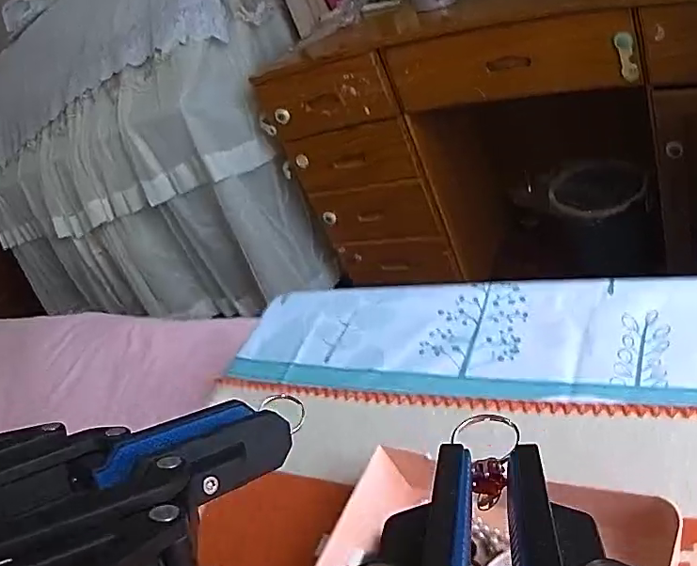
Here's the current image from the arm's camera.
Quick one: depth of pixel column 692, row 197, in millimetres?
Approx. 977 millimetres

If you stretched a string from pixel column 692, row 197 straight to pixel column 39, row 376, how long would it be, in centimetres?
Approx. 135 centimetres

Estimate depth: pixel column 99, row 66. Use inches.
Approx. 59 inches

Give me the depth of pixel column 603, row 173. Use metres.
Approx. 1.28 metres

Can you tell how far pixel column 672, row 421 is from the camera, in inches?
Approx. 12 inches

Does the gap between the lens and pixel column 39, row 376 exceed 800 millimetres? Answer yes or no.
Yes

